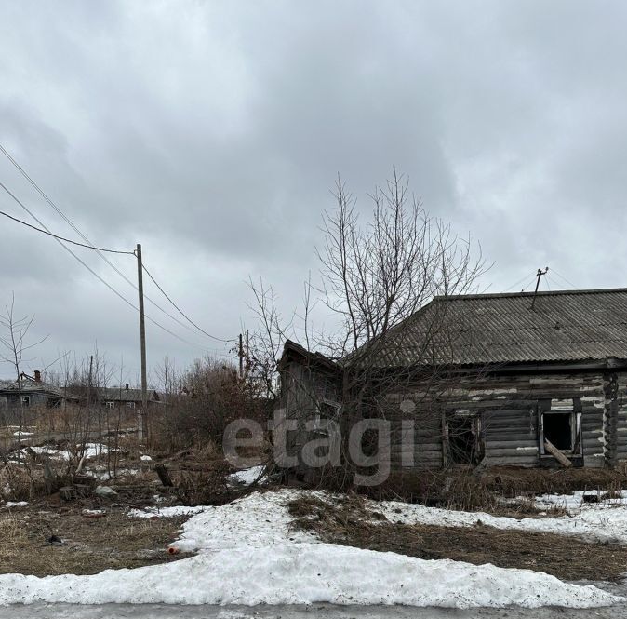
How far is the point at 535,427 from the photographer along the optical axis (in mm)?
14208

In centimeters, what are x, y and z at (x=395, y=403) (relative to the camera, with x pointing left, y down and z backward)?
(-153, 175, -1091)

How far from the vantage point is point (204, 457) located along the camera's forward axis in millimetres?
17413

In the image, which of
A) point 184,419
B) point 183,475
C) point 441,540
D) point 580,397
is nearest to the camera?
point 441,540

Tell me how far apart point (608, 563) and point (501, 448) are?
24.2ft

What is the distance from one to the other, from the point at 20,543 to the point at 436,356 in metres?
7.63

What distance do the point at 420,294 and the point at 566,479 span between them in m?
5.70

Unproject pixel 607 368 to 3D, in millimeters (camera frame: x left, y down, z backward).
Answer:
(-7168, 1433, -14266)

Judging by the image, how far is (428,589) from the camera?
544 cm

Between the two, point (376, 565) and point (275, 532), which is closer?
point (376, 565)

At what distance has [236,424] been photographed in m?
17.1

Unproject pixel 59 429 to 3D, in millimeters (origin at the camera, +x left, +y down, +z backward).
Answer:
(8152, 3855, -18958)

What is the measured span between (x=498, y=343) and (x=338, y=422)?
6.51 metres

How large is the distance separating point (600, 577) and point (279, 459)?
613 centimetres

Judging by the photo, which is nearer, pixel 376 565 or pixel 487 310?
pixel 376 565

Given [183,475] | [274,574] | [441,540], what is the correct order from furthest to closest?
1. [183,475]
2. [441,540]
3. [274,574]

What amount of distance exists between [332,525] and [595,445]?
8.96 m

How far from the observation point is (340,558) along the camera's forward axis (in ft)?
19.5

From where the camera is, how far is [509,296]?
62.8 ft

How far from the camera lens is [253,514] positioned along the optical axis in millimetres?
8580

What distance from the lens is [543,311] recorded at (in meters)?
17.8

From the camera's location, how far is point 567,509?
10.3 metres

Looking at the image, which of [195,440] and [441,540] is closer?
[441,540]
